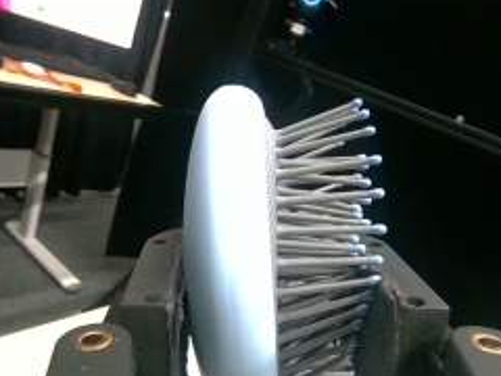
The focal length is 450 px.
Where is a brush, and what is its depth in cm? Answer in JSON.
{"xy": [241, 291], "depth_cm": 7.6}
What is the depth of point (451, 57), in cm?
114.1
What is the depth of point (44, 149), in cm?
165.9
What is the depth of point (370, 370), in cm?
8.7
